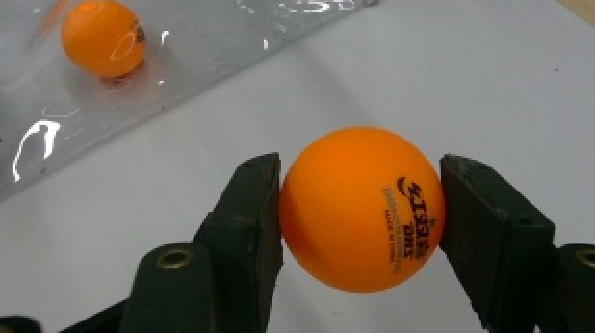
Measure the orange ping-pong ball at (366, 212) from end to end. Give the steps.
Real span: about 3.2 cm
Opposite edges: (295, 162), (429, 257)
Span in pixels = sqrt((429 - 295)^2 + (257 - 162)^2) = 164 px
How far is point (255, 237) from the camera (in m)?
0.07
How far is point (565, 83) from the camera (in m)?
0.24
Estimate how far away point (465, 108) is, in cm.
22.8
